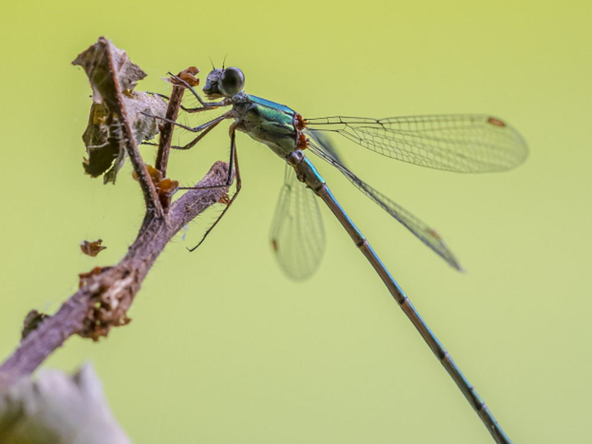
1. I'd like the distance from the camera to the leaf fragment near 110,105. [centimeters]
6 cm
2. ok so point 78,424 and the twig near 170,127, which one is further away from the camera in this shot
the twig near 170,127
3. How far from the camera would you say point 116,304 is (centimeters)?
5 cm
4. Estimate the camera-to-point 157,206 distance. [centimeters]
6 cm
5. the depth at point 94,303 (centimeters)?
5 cm
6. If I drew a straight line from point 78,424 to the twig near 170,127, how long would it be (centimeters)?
3 cm
